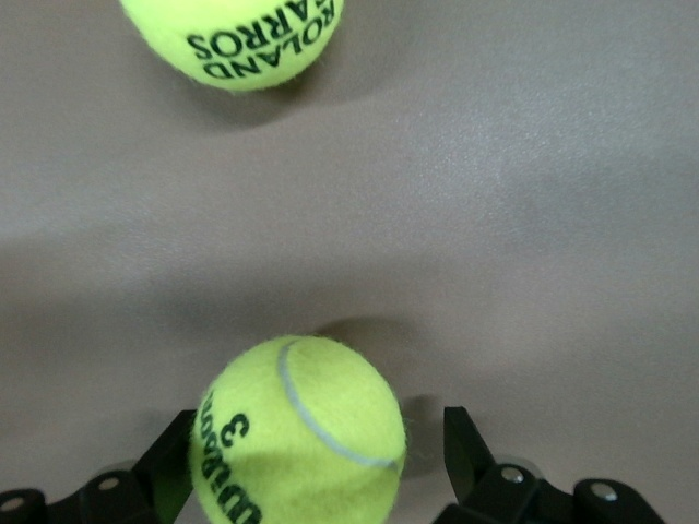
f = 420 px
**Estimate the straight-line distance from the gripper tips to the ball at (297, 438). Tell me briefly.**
Distance from the fingertips to the ball at (297, 438): 2.3 inches.

